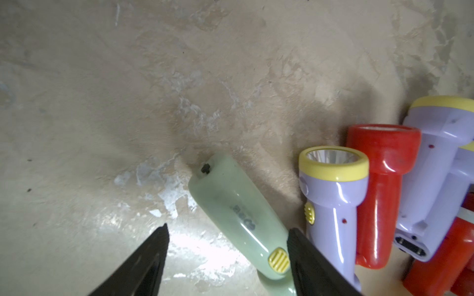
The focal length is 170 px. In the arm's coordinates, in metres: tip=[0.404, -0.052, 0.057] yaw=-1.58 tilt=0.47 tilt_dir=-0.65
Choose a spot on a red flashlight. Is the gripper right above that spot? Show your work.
Red flashlight: pixel (389, 143)
Spot straight below the gripper: (227, 231)
Gap right in the picture ≈ 0.125 m
Gap up in the picture ≈ 0.047 m
Picture right, in the arm's axes = (cos(yaw), sin(yaw)) = (cos(-1.58), sin(-1.58)) = (-0.009, -1.000)
Picture up, in the arm's axes = (-sin(yaw), cos(yaw)) = (1.000, -0.009)
Move = gap right * picture right + gap up * picture up = 0.125 * (-0.009, -1.000) + 0.047 * (1.000, -0.009) = (0.046, -0.125) m
Goal = tip + move = (0.404, -0.052) + (0.046, -0.125) = (0.450, -0.177) m
Distance to move = sqrt(0.046^2 + (-0.125)^2) = 0.133 m
Lined up (within 0.02 m)? 0.133 >= 0.02, so no
